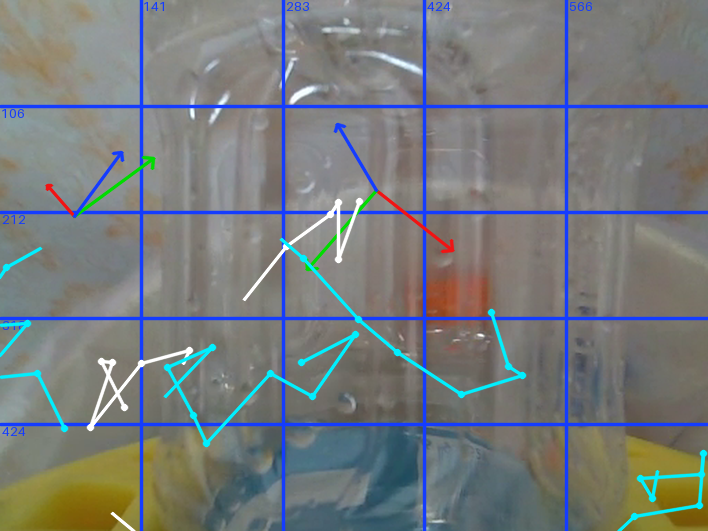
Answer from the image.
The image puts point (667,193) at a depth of 380 millimeters.
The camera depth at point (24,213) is 294 millimeters.
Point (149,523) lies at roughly 65 millimeters from the camera.
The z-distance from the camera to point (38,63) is 228 millimeters.
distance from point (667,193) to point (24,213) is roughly 415 millimeters
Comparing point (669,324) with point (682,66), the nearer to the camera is point (669,324).
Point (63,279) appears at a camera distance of 341 millimeters.
